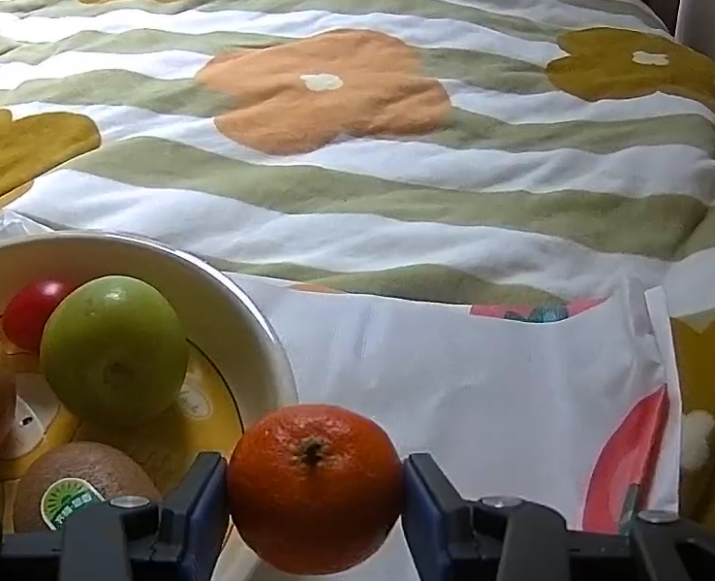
Calculate the distance from the surface at (36, 86) to the surface at (706, 86). [inches] Roughly is fine. Tell me briefly. The Euclidean distance from the surface at (36, 86) to the surface at (706, 86) measures 33 inches.
What's the camera depth reading for the surface at (36, 86) in inches? Roughly is fine. Tell me briefly. The surface at (36, 86) sits 31 inches from the camera.
How far off is the surface at (553, 110) from whoever took this picture in inches? Roughly is fine. Tell me briefly. The surface at (553, 110) sits 30 inches from the camera.
